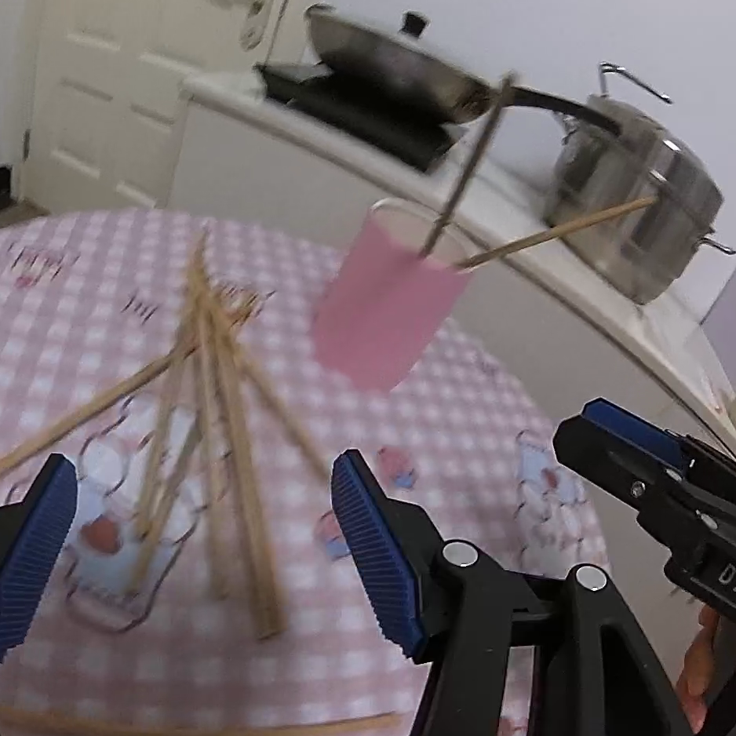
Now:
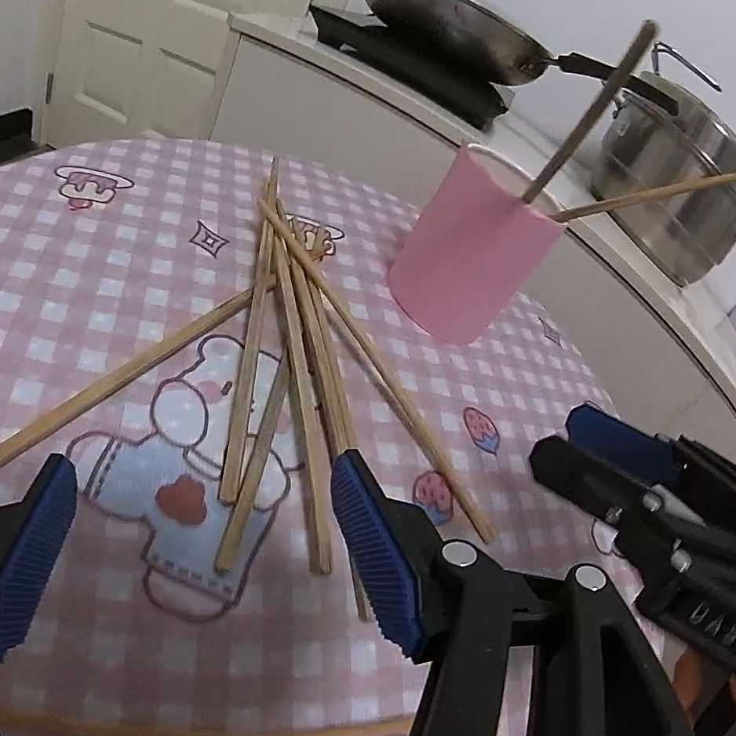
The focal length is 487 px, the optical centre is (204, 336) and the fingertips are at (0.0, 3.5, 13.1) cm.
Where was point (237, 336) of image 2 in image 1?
[157, 395]
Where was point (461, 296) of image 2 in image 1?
[377, 346]
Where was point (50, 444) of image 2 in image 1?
out of view
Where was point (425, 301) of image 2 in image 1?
[346, 352]
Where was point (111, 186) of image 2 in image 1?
[57, 261]
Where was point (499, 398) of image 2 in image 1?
[421, 436]
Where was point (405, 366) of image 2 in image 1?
[321, 413]
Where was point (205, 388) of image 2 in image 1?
[125, 441]
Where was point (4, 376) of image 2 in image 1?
out of view
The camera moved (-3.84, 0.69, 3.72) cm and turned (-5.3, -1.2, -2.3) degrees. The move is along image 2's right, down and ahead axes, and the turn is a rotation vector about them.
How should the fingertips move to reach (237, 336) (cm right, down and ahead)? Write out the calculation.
In image 1: (157, 395)
Lens distortion: small
With the camera's turn undone = (157, 395) rotated by (5.3, 1.2, 2.3) degrees = (166, 348)
Disparity in x = 166 − 237 = -71 px
Pixels from centre = 166 − 204 = -38 px
Depth = (focal length × move right − pixels from centre × move ahead) / disparity = (487 × (-3.84) − (-38) × 3.72) / (-71) = (-1870.08 − (-141.36)) / (-71) = -1728.72 / (-71) = 24.3 cm
Right of the camera = (x − centre x) × depth / focal length = (237 − 204) × 24.3 / 487 = 1.6 cm
Down from the camera = (y − centre y) × depth / focal length = (336 − 336) × 24.3 / 487 = 0.0 cm
From the fingertips = (right, down, depth) − fingertips = (1.6, 0.0, 24.3) − (0.0, 3.5, 13.1) = (1.6, -3.5, 11.2) cm
Is that point where the fingertips would close? no
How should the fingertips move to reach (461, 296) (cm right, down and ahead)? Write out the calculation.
In image 1: (377, 346)
Lens distortion: too large to triangulate
Depth by eye ≈ 26.7 cm
Right of the camera ≈ 15.7 cm
Down from the camera ≈ -2.5 cm
From the fingertips = (right, down, depth) − fingertips = (15.7, -2.5, 26.7) − (0.0, 3.5, 13.1) = (15.7, -6.0, 13.6) cm
Is that point where the fingertips would close? no
